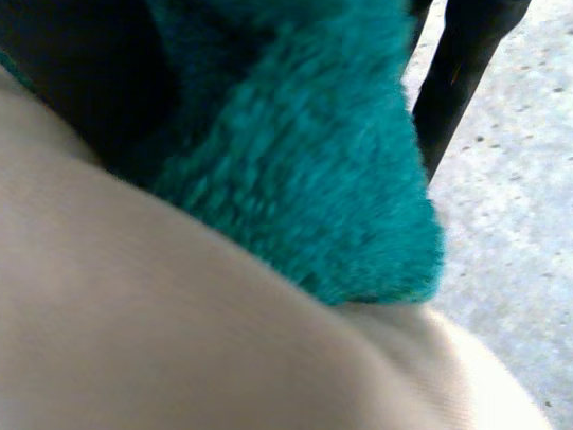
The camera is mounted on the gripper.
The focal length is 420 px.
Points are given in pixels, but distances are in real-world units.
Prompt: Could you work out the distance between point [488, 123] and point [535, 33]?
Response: Straight line: 12.4 cm.

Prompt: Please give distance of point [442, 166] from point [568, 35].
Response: 21.7 cm or so.

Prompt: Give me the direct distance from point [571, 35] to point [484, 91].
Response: Approximately 12.0 cm.

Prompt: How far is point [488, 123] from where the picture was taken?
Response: Its depth is about 51.2 cm.

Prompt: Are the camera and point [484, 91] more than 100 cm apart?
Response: No.

